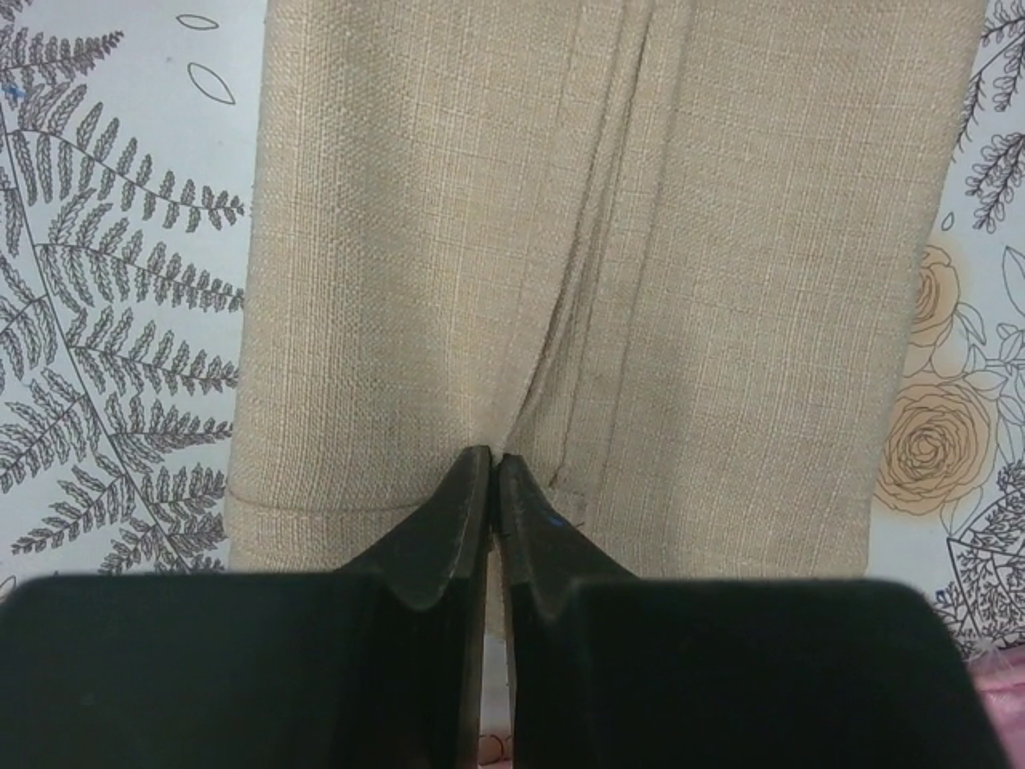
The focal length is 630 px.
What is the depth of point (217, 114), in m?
0.144
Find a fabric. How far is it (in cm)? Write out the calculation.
Location: (599, 239)
Opposite edges: (249, 278), (914, 290)
Apparent size = sqrt((914 - 249)**2 + (290 - 278)**2) = 665 px
Physical size ~ 15.3 cm
Distance = focal length * physical size / apparent size = 630 * 15.3 / 665 = 14.5 cm
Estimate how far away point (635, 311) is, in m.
0.151
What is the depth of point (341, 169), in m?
0.132
